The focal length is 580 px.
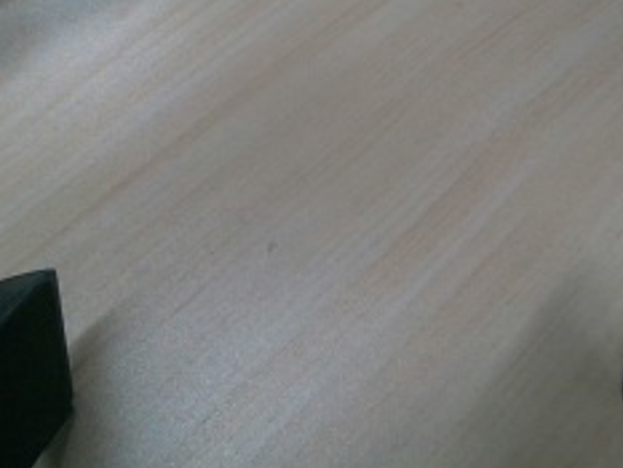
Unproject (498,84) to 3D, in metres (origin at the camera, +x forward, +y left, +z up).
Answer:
(0.139, -0.044, 0.035)

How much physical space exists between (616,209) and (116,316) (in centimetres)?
10.5

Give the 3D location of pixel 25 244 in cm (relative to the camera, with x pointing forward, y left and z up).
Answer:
(11.7, 5.9, -0.2)

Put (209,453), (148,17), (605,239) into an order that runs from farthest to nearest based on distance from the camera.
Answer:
(148,17) → (605,239) → (209,453)

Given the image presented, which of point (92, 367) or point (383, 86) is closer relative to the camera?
point (92, 367)

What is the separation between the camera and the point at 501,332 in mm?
112

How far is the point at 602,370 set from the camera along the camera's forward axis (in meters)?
0.109

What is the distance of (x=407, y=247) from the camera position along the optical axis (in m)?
0.119

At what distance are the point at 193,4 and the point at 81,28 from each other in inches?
1.12

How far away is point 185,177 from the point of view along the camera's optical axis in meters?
0.125

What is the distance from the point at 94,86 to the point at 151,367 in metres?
0.069

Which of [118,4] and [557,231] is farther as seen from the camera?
[118,4]

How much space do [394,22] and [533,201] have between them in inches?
2.26

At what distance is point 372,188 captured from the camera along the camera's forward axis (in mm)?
126

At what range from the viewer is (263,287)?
0.114 meters

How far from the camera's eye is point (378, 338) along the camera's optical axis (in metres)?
0.111

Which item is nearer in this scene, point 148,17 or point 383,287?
point 383,287

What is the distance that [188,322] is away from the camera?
0.111 m

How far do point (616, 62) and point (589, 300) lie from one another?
0.211 feet

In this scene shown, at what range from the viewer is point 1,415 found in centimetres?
6.8

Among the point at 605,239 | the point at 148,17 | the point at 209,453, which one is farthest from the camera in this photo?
the point at 148,17

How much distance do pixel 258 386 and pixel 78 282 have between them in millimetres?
42

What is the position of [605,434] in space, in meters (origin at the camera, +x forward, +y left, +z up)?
(0.104, -0.052, -0.036)
